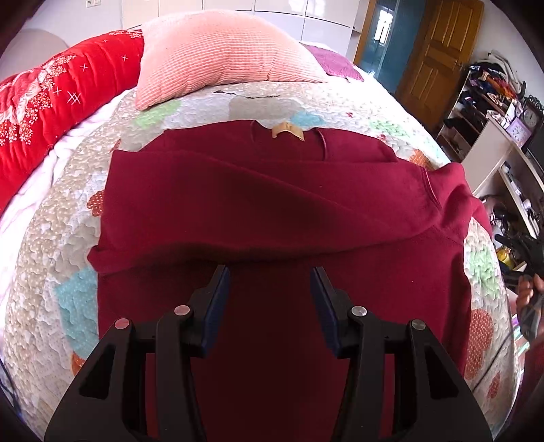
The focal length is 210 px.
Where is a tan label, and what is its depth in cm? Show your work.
Pixel: (289, 128)
Edges: (271, 129), (303, 132)
Apparent size = sqrt((303 - 271)^2 + (132 - 129)^2) = 32 px
Physical size ≈ 4.1 cm
Distance from the camera = focal length * physical size / apparent size = 210 * 4.1 / 32 = 26.9 cm
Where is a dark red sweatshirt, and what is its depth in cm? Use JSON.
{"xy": [272, 190], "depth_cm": 16.0}
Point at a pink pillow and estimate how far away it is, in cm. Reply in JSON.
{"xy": [221, 51], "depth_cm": 26.8}
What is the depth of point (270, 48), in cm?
30.2
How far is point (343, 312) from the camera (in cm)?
7.7
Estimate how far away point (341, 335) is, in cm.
6.8
